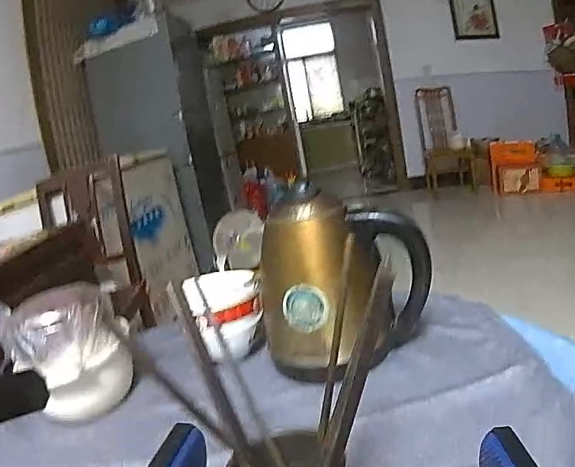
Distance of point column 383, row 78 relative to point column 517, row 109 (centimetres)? 142.9 centimetres
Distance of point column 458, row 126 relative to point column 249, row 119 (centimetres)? 213.4 centimetres
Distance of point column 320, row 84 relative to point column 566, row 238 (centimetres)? 314.9 centimetres
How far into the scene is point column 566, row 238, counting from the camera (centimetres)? 254.6 centimetres
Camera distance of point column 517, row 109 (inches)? 171.2 inches
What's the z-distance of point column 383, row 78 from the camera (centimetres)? 453.5 centimetres
